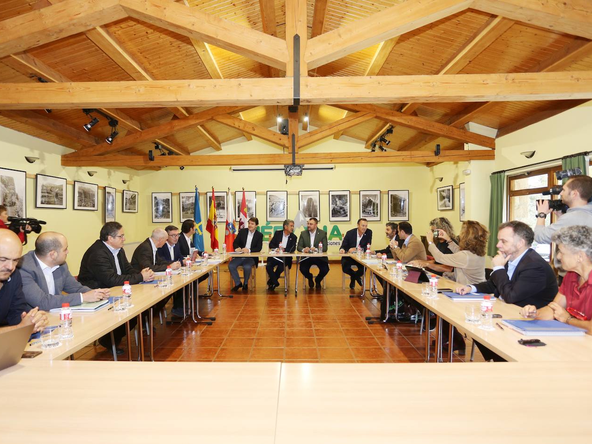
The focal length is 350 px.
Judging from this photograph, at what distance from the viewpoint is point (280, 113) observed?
8842mm

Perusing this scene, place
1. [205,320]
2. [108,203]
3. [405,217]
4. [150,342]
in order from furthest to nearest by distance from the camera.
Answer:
[405,217] > [108,203] > [205,320] > [150,342]

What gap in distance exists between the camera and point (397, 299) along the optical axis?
4524mm

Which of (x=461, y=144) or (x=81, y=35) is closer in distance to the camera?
(x=81, y=35)

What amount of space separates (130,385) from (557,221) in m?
3.69

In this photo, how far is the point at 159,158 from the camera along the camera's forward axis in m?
7.83

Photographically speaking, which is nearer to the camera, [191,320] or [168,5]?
[168,5]

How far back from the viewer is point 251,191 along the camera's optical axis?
10430 millimetres

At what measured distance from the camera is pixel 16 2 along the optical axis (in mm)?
3501

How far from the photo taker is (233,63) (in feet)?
20.3

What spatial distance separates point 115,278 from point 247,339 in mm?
1574

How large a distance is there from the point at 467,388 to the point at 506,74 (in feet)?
12.1

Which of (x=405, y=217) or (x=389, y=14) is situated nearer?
(x=389, y=14)

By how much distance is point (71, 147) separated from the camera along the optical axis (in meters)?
7.41

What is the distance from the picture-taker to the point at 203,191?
10.4 metres

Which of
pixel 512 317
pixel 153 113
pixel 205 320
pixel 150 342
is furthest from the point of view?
pixel 153 113

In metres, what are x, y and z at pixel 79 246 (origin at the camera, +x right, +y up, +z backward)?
(-4.62, -0.52, -7.51)

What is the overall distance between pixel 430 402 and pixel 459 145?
8.32m

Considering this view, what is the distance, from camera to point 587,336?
188 centimetres

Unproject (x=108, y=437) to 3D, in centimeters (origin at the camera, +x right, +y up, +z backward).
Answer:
(-54, -62, -101)

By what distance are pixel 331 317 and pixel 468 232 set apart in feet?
7.19

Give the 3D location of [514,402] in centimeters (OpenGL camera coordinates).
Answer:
(74, -61, -120)

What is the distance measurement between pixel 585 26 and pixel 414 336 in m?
3.50
